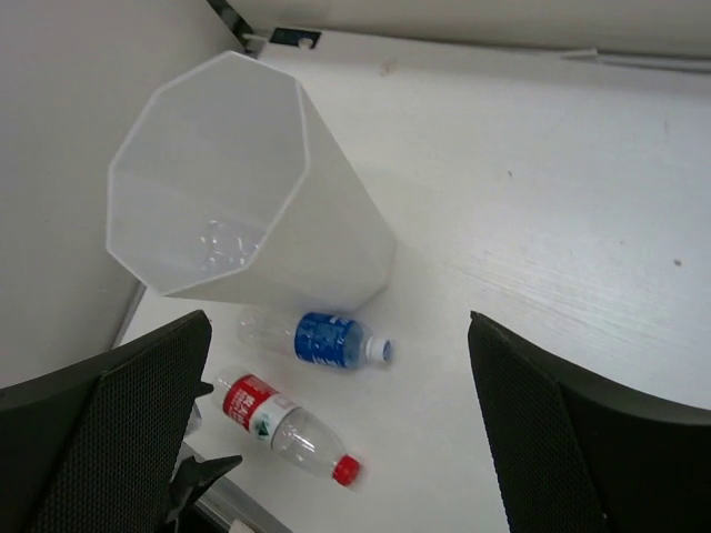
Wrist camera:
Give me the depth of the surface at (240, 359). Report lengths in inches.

25.4 in

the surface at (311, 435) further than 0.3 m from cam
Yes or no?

Yes

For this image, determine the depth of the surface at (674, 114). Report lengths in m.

0.487 m

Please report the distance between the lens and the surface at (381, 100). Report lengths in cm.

65.4 cm

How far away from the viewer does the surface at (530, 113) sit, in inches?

21.9 in

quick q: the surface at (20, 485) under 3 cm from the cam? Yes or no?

No

